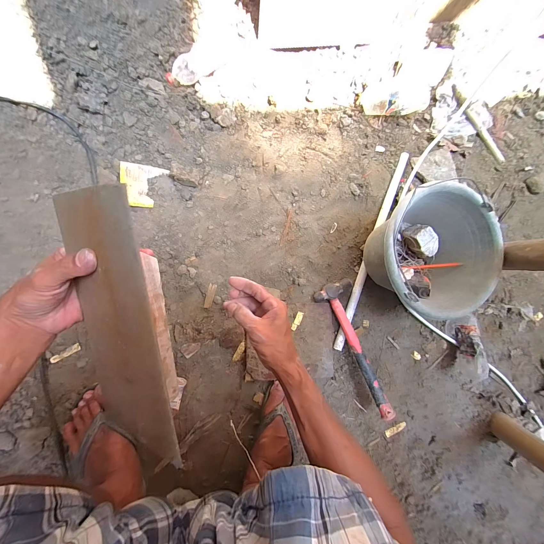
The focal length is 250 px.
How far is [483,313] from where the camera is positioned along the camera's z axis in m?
0.659

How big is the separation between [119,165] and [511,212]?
3.185 ft

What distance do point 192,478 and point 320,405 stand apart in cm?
39.0

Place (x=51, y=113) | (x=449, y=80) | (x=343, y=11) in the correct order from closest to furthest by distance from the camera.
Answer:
(x=51, y=113), (x=343, y=11), (x=449, y=80)

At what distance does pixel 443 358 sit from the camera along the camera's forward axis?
643 mm

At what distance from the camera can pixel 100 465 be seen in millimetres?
457

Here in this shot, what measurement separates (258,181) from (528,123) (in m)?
0.778

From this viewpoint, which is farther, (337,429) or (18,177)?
(18,177)

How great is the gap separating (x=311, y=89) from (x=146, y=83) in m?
0.382

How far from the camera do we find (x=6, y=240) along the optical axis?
0.505m

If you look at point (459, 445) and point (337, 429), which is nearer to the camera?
point (337, 429)

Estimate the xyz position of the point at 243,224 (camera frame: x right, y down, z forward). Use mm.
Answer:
(-67, -110, 594)

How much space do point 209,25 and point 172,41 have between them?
8.4 centimetres

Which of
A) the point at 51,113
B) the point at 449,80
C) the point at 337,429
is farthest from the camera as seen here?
the point at 449,80

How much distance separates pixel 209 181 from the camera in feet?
1.915

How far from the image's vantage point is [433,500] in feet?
1.991

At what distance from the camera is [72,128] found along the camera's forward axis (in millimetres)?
506

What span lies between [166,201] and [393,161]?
561 mm

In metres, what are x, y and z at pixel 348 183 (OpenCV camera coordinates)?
(0.193, -0.223, 0.639)

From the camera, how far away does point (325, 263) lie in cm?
62.6

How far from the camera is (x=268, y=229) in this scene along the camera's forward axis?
60.6cm

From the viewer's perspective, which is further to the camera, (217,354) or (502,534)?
(502,534)

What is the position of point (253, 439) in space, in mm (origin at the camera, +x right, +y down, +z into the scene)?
(-41, 367, 558)
